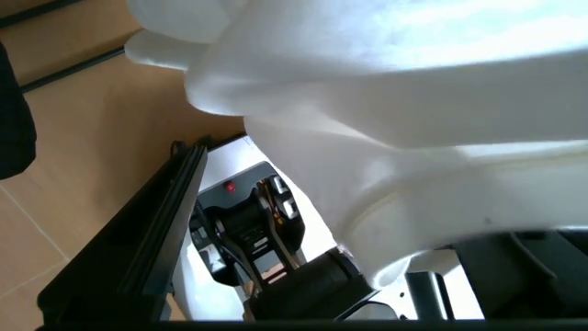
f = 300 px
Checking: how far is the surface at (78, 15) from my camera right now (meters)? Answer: Depth: 0.87 meters.
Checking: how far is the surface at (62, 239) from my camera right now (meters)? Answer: Depth: 0.93 meters.
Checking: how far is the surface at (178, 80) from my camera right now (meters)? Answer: Depth: 1.00 meters.
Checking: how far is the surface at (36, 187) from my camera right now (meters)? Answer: Depth: 0.89 meters.
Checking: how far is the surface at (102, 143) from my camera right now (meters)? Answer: Depth: 0.94 meters.
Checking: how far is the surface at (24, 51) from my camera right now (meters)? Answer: Depth: 0.85 meters.
